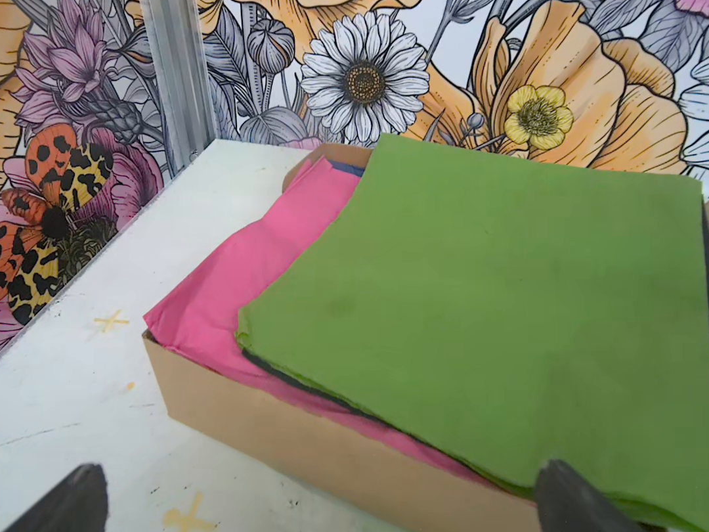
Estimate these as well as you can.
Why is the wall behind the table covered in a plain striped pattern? The wall isn't striped; it has a pattern of large illustrated flowers.
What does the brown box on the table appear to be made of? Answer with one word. Cardboard
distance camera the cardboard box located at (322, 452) Depth: 186 millimetres.
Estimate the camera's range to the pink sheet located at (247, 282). The pink sheet located at (247, 282) sits about 239 millimetres away.
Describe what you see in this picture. A shallow brown box holding folded green and pink cloth sits on a scuffed white table in front of a wall decorated with drawn flowers.
